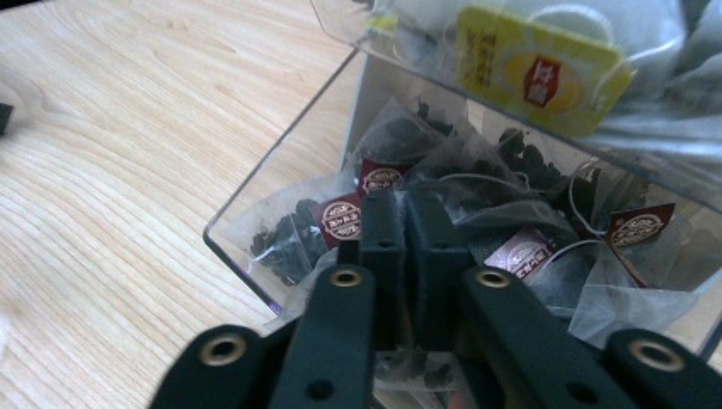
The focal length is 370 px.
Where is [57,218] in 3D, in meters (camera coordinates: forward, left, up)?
(0.215, 0.178, -0.008)

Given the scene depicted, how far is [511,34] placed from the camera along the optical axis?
0.220ft

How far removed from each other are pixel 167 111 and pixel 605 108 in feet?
0.998

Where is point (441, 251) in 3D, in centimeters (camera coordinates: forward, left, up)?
(7.8, -1.7, -1.0)

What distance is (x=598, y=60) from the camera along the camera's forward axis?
0.060 meters

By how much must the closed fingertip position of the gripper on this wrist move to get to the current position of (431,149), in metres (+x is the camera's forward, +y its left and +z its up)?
(0.036, -0.020, 0.031)

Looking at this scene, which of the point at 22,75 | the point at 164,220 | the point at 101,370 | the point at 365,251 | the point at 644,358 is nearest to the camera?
the point at 644,358

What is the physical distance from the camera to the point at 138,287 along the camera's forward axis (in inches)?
7.51

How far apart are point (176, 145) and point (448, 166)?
0.210m

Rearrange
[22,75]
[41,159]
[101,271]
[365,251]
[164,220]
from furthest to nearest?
1. [22,75]
2. [41,159]
3. [164,220]
4. [101,271]
5. [365,251]

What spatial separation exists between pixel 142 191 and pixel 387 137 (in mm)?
171

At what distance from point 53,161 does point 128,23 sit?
220 mm

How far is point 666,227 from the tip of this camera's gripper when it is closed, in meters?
0.090

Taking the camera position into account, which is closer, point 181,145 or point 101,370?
point 101,370

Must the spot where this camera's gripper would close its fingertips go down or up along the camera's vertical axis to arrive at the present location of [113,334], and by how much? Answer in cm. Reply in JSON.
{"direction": "down", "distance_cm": 5.3}

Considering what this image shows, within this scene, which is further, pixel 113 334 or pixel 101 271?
pixel 101 271

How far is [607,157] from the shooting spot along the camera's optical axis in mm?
78

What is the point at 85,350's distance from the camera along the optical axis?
16.8cm

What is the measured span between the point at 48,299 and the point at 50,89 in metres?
0.209

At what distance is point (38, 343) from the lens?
169mm

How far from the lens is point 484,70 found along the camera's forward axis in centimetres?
7.9

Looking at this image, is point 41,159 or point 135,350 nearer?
point 135,350

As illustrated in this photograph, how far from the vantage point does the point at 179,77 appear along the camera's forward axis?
327 mm

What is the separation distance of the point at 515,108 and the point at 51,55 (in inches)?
16.55

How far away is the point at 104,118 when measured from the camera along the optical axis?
281mm

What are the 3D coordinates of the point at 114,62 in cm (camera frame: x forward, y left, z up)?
(33.6, 22.4, 13.1)

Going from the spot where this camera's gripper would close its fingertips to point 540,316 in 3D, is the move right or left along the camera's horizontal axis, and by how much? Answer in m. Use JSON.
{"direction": "right", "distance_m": 0.021}
